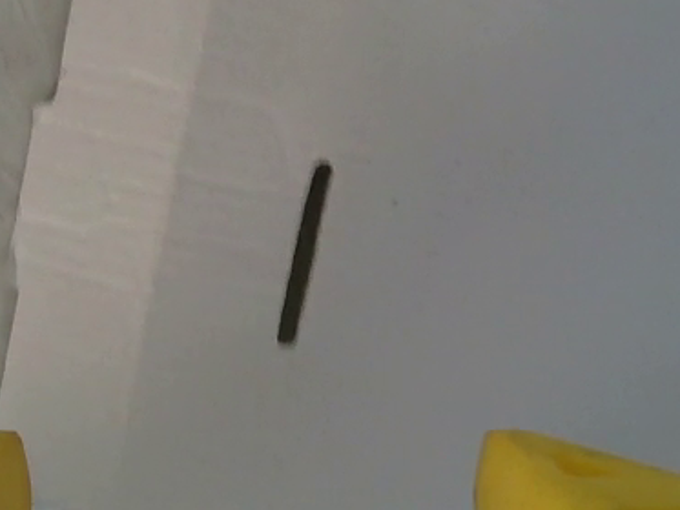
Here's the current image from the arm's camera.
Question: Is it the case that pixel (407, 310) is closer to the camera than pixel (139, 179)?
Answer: no

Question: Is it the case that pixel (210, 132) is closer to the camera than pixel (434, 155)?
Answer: yes

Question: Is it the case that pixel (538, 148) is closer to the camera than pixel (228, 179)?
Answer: no

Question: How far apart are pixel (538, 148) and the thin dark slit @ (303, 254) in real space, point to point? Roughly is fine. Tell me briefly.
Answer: Taking depth into account, pixel (538, 148) and the thin dark slit @ (303, 254) are 8 cm apart.

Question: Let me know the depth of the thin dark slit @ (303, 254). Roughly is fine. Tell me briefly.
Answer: The camera is separated from the thin dark slit @ (303, 254) by 18 cm.

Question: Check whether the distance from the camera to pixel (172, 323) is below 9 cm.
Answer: no

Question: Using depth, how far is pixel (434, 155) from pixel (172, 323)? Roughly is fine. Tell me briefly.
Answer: Pixel (172, 323) lies at a distance from pixel (434, 155) of about 8 cm.

